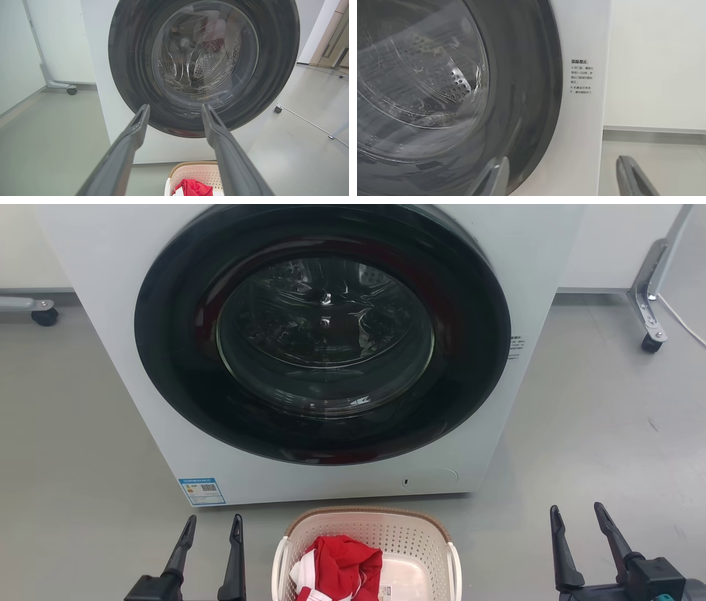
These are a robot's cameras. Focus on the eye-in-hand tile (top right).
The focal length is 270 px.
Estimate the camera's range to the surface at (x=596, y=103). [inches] Somewhere near 15.0 in.
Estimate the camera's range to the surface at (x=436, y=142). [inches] Somewhere near 17.3 in.
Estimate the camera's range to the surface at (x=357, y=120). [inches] Somewhere near 18.4 in.
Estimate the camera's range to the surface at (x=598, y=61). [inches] Somewhere near 14.3 in.
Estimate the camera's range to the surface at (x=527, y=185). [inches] Somewhere near 17.2 in.
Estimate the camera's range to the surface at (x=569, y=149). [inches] Somewhere near 16.0 in.
